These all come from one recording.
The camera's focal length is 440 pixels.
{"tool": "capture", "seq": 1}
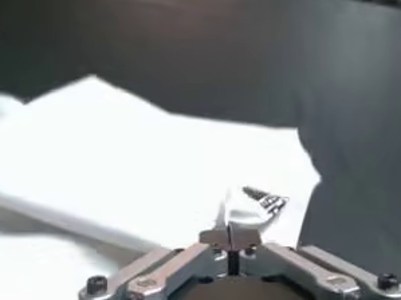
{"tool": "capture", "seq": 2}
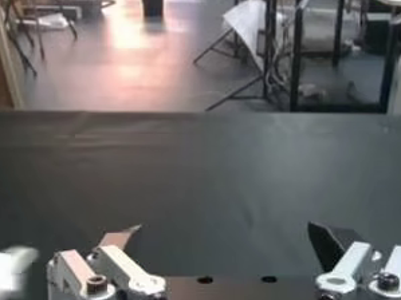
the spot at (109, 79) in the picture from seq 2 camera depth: 126.6 inches
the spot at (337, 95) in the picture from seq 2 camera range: 108.5 inches
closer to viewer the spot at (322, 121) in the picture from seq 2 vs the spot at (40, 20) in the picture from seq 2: the spot at (322, 121) in the picture from seq 2
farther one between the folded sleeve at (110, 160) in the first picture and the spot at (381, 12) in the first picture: the spot at (381, 12) in the first picture
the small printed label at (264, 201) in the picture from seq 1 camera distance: 11.3 inches
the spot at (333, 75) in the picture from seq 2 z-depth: 121.6 inches
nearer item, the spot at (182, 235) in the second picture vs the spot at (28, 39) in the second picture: the spot at (182, 235) in the second picture
